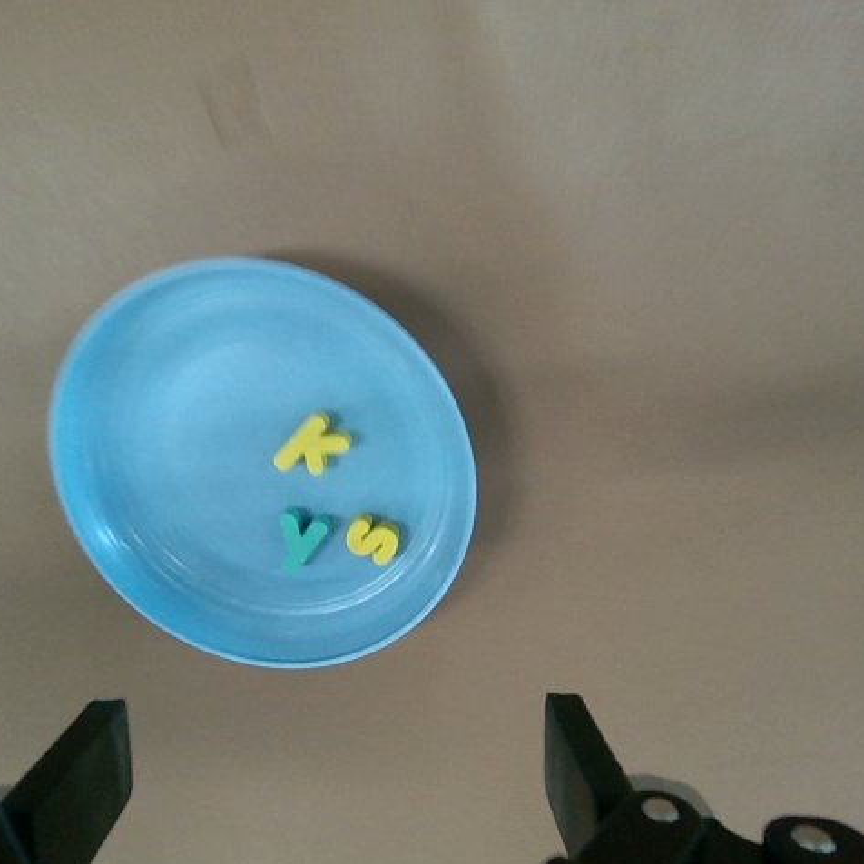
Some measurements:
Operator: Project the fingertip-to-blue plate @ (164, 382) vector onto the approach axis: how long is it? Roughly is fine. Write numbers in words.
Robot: Seventeen centimetres
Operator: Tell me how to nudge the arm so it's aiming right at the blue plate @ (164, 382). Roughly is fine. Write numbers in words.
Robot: Nine centimetres left, then eight centimetres up
